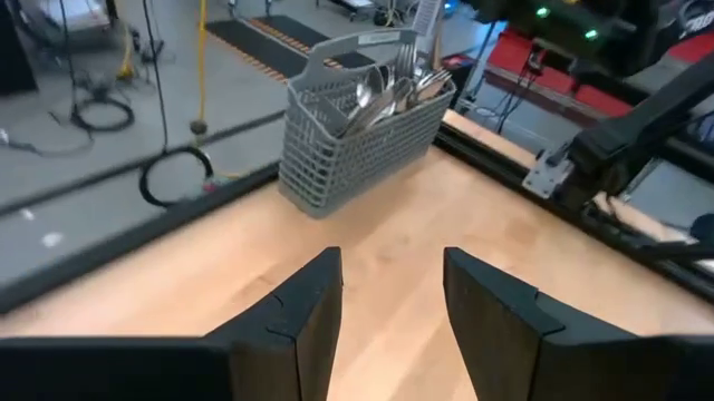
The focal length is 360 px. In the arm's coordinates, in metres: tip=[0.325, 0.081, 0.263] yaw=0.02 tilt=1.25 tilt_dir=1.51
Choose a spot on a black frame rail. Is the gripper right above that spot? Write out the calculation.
Black frame rail: pixel (135, 245)
Where the gripper would land: below the picture
Offset right in the picture: about -0.199 m
Offset up in the picture: about 0.200 m
Picture right, in the arm's axes = (cos(yaw), sin(yaw)) = (cos(0.02), sin(0.02)) = (1.000, 0.020)
Picture up, in the arm's axes = (-sin(yaw), cos(yaw)) = (-0.020, 1.000)
Move = offset right * picture right + offset up * picture up = -0.199 * (1.000, 0.020) + 0.200 * (-0.020, 1.000) = (-0.203, 0.196) m
New position = tip + move = (0.325, 0.081) + (-0.203, 0.196) = (0.122, 0.277) m
Distance to move = sqrt((-0.203)^2 + 0.196^2) = 0.282 m
Lined up (within 0.02 m)? 0.282 >= 0.02, so no
